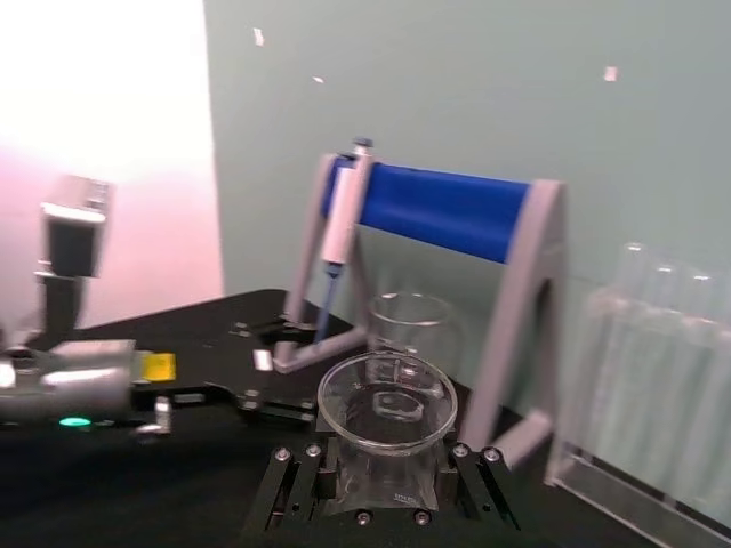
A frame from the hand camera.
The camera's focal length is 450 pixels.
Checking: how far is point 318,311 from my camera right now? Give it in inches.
30.3
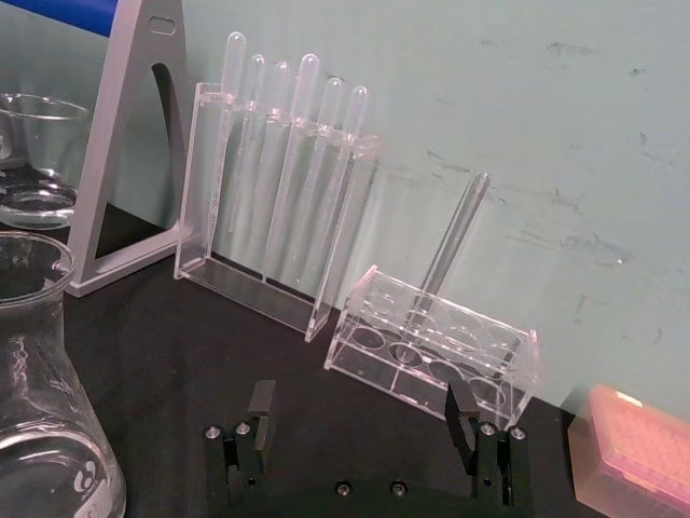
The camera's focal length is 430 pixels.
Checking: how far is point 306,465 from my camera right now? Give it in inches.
11.0
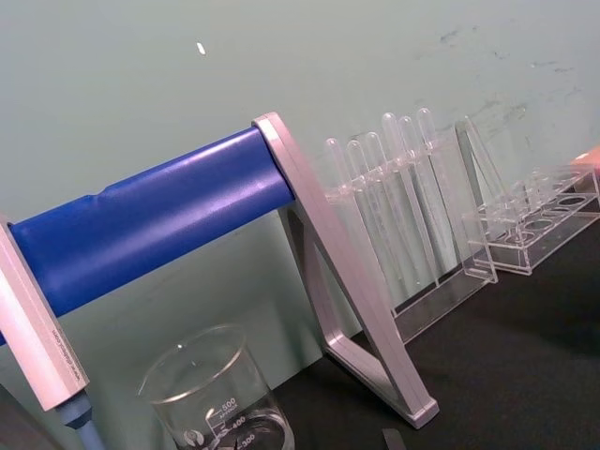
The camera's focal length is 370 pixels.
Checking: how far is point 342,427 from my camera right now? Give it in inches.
14.4
